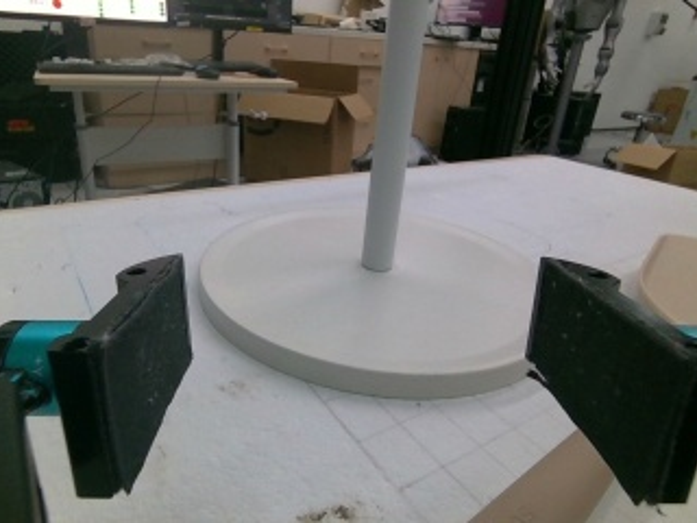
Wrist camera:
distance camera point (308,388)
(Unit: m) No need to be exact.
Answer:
Around 0.20 m.
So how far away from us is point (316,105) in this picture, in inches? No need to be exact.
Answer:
Around 88 in.
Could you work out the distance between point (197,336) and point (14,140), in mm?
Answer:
Around 2728 mm.
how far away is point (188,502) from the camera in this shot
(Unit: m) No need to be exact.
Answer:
Around 0.15 m.
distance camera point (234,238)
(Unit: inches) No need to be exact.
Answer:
Around 12 in.
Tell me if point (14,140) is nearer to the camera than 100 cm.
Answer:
Nope.
